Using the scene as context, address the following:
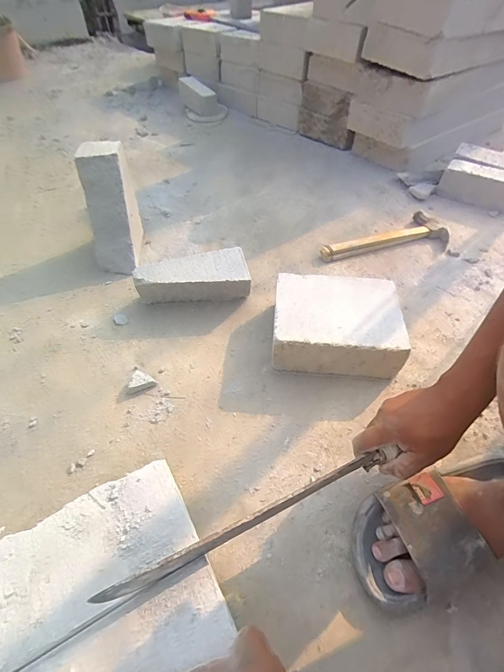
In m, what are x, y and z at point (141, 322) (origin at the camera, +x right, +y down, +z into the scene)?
(-0.207, -0.026, 0.628)

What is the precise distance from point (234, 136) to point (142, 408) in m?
1.137

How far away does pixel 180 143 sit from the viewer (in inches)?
46.93

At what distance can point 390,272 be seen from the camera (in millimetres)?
727

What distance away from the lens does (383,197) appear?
3.057ft

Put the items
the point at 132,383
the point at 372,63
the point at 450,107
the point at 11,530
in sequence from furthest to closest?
the point at 450,107 > the point at 372,63 > the point at 132,383 > the point at 11,530

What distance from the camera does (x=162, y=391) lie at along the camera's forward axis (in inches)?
20.71

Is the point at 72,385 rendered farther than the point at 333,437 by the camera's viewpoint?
Yes

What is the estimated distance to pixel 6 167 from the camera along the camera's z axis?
3.467 feet

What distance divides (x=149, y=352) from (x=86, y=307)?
0.593 feet

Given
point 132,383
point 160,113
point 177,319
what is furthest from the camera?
point 160,113

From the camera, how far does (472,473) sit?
1.379ft

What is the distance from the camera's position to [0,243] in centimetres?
77.7

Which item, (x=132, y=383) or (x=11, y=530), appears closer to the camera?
(x=11, y=530)

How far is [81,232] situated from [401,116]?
0.887m

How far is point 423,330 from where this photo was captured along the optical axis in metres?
0.617

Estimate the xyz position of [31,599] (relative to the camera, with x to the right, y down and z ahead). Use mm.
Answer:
(-196, 233, 298)

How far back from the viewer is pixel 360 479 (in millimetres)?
440

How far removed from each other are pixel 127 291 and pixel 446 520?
628 mm

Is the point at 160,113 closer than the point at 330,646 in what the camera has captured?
No

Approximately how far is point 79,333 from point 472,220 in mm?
961

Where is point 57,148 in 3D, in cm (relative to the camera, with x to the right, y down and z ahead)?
(-68.4, -65.7, 118.4)

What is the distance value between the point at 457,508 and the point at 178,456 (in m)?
0.336
